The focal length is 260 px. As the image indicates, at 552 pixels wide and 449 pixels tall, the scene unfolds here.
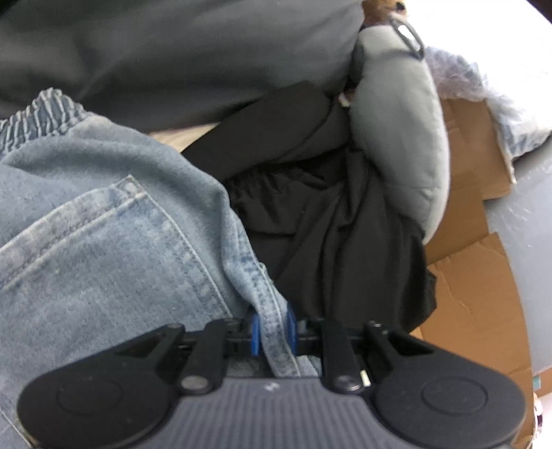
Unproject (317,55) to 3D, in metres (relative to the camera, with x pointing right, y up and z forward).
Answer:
(0.033, 0.137, 0.175)

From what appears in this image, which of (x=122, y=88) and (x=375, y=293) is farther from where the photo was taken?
(x=375, y=293)

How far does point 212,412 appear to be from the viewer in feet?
0.150

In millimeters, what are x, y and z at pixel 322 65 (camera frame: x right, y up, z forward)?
(38, 133, 185)

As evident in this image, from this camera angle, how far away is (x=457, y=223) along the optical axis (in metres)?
0.360

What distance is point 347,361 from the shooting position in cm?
6.6

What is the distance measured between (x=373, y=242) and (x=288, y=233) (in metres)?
0.067

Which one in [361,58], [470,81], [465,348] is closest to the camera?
[361,58]

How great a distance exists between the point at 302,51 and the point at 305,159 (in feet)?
0.287

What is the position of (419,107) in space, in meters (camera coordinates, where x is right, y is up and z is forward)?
(0.122, 0.102, 0.181)

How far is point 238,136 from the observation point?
0.551 feet

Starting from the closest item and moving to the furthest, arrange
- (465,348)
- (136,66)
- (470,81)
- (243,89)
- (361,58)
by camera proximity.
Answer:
(136,66) → (243,89) → (361,58) → (470,81) → (465,348)

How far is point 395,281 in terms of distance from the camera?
191 mm

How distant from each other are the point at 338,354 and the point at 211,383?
0.039 metres

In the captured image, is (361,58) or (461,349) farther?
(461,349)

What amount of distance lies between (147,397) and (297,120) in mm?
187

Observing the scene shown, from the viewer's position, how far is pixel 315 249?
17.7cm

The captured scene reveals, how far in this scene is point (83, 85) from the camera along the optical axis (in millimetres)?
115

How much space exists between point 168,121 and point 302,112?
0.328 ft

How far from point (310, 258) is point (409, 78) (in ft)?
0.590

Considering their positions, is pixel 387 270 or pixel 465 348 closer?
pixel 387 270

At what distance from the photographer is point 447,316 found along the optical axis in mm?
374

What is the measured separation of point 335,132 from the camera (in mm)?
200
